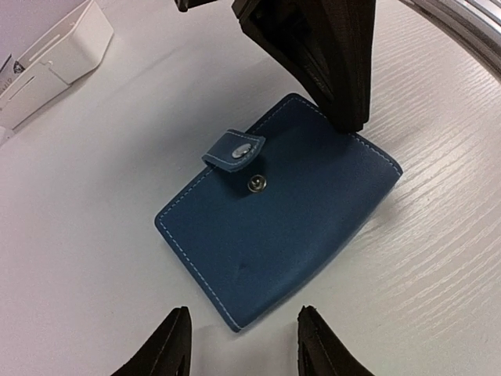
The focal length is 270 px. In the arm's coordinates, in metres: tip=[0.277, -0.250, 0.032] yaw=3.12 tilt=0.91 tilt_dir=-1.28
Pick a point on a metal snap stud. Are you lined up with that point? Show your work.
Metal snap stud: pixel (244, 149)
Where the gripper would land if it went straight down: (255, 317)
Gap right in the picture ~ -0.001 m
Gap up in the picture ~ 0.075 m
Picture right, in the arm's axes = (cos(yaw), sin(yaw)) = (cos(3.12), sin(3.12)) = (-1.000, 0.022)
Picture up, in the arm's axes = (-sin(yaw), cos(yaw)) = (-0.022, -1.000)
Move = gap right * picture right + gap up * picture up = -0.001 * (-1.000, 0.022) + 0.075 * (-0.022, -1.000) = (-0.001, -0.075) m
Goal = tip + move = (0.277, -0.250) + (-0.001, -0.075) = (0.276, -0.325) m
Distance to move = sqrt((-0.001)**2 + (-0.075)**2) = 0.075 m
Lined up (within 0.02 m)? 0.075 >= 0.02, so no
